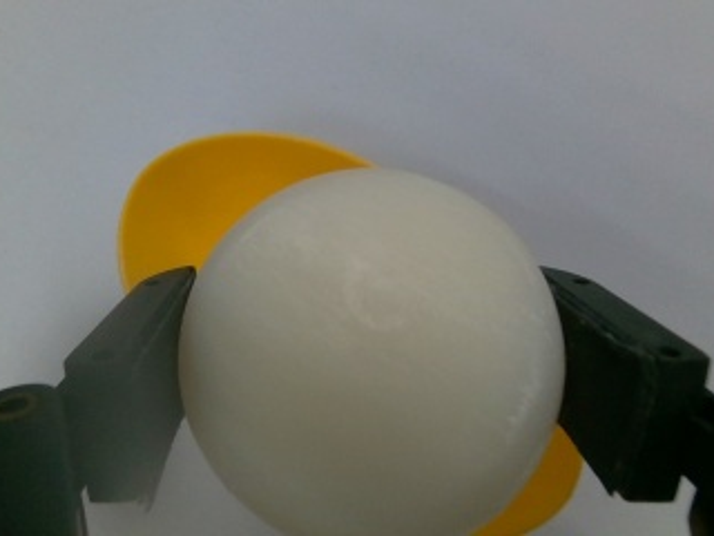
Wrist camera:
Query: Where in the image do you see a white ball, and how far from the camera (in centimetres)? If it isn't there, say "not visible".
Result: (x=371, y=360), 6 centimetres
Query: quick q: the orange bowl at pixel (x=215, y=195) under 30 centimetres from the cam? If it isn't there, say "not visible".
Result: yes
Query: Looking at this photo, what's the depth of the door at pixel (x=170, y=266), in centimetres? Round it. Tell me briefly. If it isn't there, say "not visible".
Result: not visible
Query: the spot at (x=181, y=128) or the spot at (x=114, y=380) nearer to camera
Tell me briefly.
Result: The spot at (x=114, y=380) is the nearer one.
